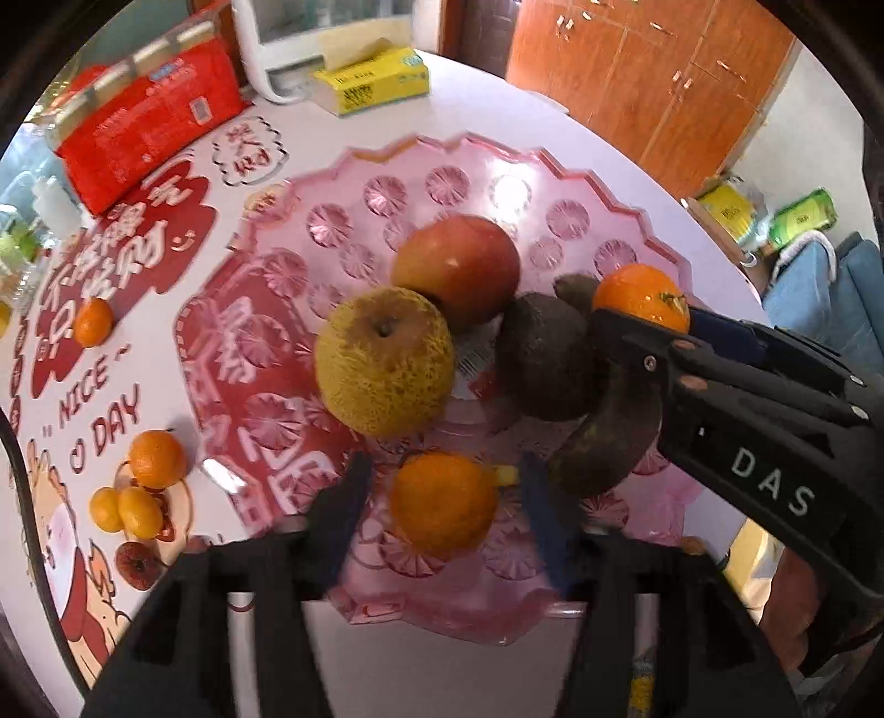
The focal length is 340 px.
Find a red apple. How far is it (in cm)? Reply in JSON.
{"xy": [459, 271], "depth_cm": 16.0}
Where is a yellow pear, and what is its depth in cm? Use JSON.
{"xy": [384, 362], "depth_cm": 13.2}
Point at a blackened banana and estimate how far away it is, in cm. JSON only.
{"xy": [608, 448], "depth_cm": 13.6}
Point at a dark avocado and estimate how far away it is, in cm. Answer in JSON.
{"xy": [545, 359], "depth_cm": 15.4}
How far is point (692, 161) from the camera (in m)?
0.986
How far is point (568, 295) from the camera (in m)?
0.187
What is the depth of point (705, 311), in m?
0.116
